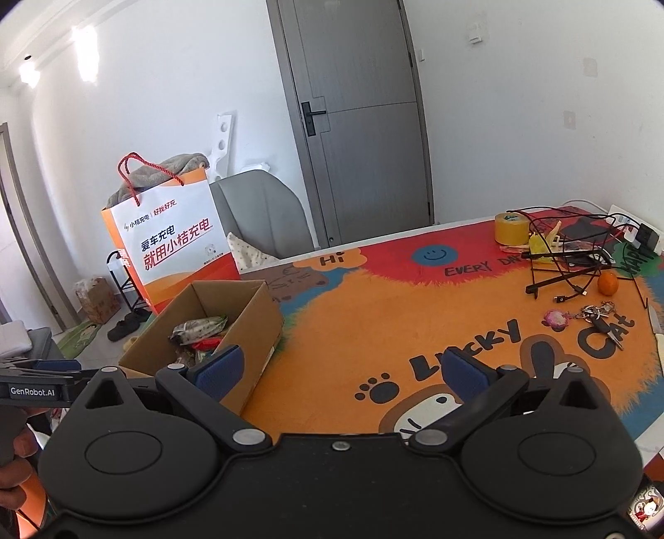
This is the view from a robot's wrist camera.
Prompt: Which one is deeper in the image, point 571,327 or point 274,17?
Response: point 274,17

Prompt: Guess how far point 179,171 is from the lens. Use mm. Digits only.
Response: 507

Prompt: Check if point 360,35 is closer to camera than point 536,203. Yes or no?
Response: no

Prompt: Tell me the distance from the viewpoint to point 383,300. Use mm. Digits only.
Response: 513

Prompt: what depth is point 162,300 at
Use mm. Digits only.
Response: 522

